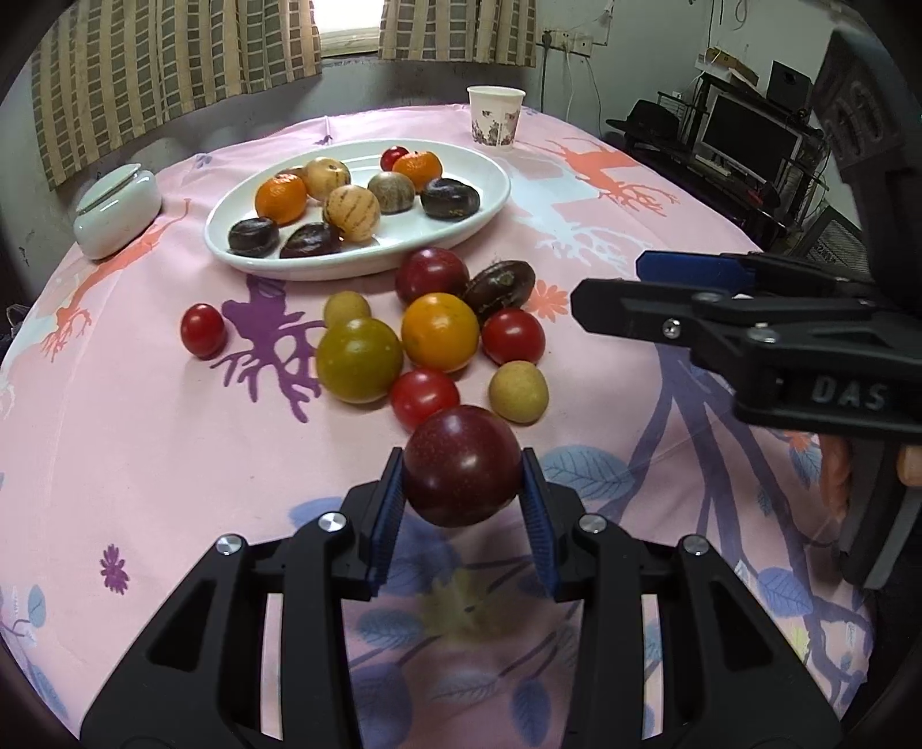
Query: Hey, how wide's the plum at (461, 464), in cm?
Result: Around 3.5 centimetres.
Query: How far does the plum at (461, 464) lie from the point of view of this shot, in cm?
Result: Around 9.6 centimetres.
